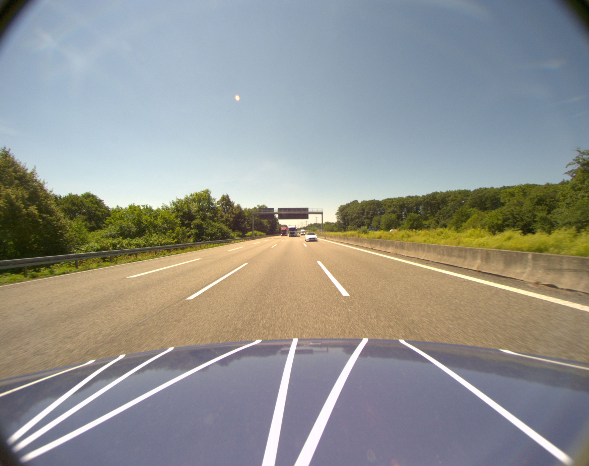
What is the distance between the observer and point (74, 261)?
10236 millimetres

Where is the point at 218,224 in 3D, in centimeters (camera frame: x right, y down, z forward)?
(-1369, -185, 3689)

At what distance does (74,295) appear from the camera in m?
6.20

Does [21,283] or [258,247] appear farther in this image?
[258,247]

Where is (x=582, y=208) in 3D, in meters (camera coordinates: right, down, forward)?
(39.47, -3.65, 28.50)

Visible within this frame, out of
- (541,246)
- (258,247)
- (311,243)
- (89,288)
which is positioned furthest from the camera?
(311,243)

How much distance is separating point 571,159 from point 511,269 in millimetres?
52725

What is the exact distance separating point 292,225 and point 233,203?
23.7 metres

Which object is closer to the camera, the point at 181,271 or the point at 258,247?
the point at 181,271

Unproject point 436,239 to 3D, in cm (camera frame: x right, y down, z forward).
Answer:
(808, 21, 1188)

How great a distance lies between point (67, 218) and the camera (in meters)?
14.3

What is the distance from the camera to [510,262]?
19.8ft

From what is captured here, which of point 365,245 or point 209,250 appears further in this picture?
point 209,250

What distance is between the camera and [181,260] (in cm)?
1416

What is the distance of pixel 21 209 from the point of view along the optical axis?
10.8 meters

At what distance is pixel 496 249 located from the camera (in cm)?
688

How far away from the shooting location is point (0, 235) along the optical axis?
9.86 meters

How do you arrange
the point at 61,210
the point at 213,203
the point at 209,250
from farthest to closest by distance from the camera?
the point at 213,203 > the point at 209,250 > the point at 61,210

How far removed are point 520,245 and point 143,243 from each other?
82.4ft

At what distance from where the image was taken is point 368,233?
2303cm

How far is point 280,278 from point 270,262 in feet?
13.9

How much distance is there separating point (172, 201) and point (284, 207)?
33471 millimetres

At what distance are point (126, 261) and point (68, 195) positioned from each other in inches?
3795
